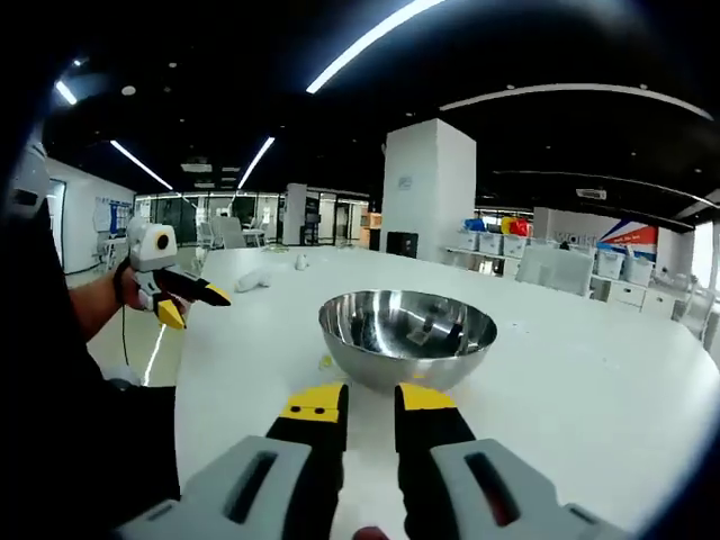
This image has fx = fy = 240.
So is the pillar located at (426, 186) further from the camera than 4m, would you say?
no
Let me know whether the candy located at (327, 363) is farther from the camera than 0.2m.
yes
Tell me the distance from the viewpoint to the bowl located at (407, 336). Measure in m.
0.304m
